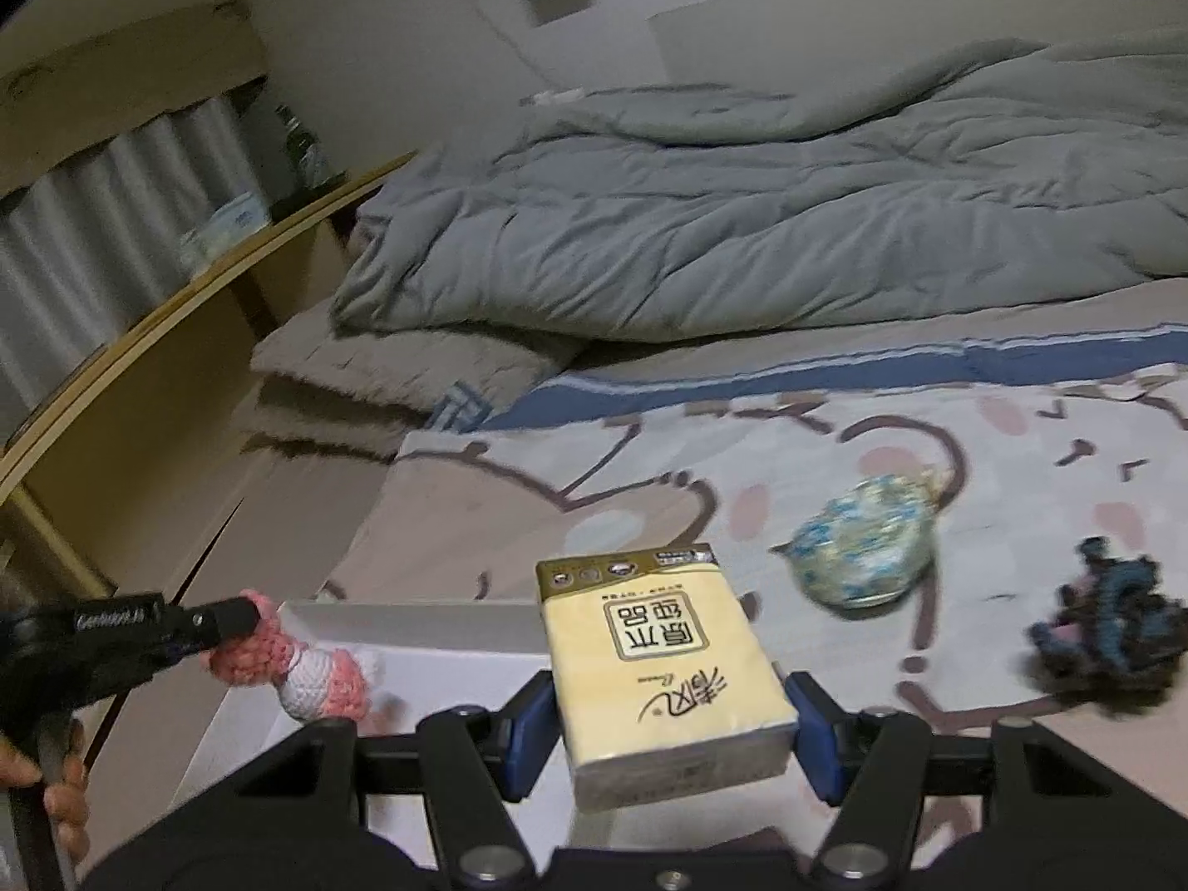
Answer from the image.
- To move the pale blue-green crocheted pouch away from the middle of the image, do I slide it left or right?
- right
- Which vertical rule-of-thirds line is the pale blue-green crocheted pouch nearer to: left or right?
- right
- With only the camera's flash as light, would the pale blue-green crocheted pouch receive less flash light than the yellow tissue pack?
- yes
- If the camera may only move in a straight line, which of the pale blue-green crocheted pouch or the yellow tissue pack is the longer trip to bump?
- the pale blue-green crocheted pouch
